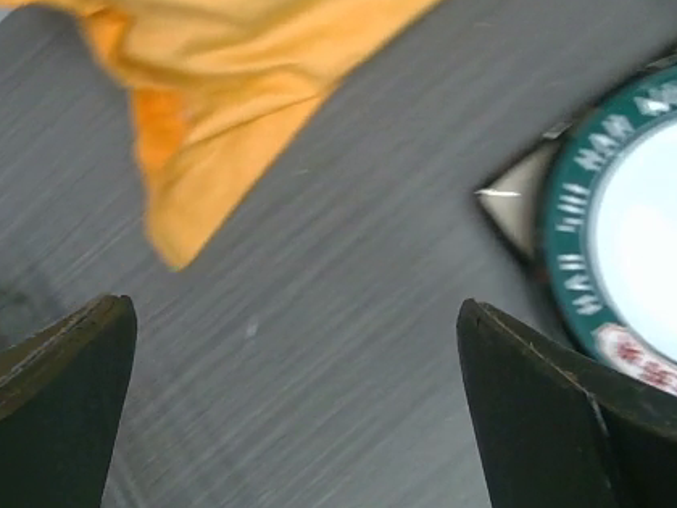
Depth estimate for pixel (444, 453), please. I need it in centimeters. The depth is 38.8 cm.
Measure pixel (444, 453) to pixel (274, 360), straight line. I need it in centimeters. Straight line: 12.0 cm.
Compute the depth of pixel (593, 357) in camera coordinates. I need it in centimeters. Pixel (593, 357) sits about 34.1 cm away.
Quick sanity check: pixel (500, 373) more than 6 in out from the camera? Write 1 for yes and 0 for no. 0
